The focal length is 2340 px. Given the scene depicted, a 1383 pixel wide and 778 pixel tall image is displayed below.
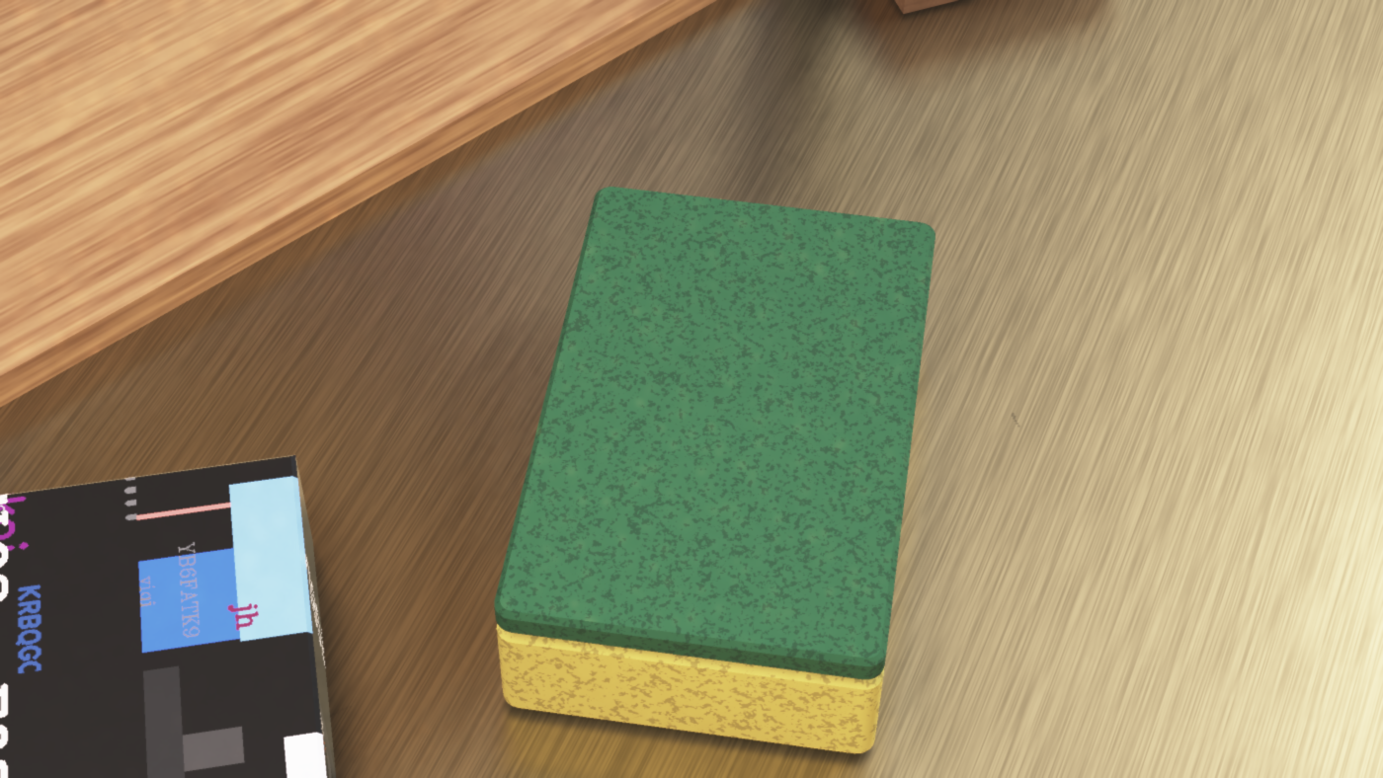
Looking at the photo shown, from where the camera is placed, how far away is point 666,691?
396mm

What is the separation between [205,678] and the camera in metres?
0.38

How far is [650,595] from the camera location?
388mm

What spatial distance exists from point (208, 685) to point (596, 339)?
9.4 cm

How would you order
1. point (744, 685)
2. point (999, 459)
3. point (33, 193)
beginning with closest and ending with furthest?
point (744, 685) → point (999, 459) → point (33, 193)

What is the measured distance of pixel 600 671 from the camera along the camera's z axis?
0.39 metres

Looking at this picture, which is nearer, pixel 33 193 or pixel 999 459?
pixel 999 459

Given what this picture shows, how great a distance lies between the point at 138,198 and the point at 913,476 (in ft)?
0.55

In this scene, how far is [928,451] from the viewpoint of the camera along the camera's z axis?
1.464 feet

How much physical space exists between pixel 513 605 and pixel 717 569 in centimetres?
3.5

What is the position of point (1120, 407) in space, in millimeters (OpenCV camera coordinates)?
(83, 4, 453)

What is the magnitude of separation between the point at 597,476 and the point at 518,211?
99 millimetres

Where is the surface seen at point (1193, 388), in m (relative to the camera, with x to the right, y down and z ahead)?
(0.098, 0.000, 0.457)

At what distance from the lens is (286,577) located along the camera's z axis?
0.39 metres

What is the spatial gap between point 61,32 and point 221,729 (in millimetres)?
196

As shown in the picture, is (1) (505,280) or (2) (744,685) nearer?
(2) (744,685)

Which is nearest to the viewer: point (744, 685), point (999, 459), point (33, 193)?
point (744, 685)

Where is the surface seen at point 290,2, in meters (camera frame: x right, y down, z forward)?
(-0.088, -0.085, 0.514)

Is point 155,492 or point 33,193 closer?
point 155,492

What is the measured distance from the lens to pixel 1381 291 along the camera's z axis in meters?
0.47

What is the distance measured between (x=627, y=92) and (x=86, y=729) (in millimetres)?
197

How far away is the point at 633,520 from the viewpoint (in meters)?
0.40

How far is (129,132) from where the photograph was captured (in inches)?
19.19
